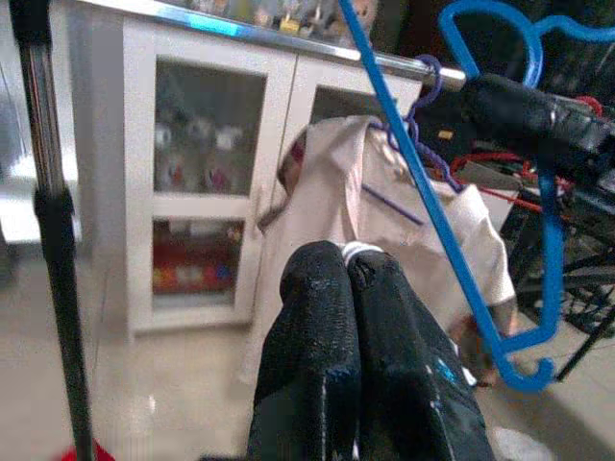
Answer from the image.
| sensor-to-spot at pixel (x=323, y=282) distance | 0.074 m. |
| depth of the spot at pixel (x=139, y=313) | 1.036 m. |
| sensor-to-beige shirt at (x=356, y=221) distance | 0.475 m. |
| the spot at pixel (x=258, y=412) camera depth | 0.060 m. |
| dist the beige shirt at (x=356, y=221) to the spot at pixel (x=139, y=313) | 0.796 m. |
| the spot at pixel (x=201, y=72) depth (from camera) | 0.842 m. |
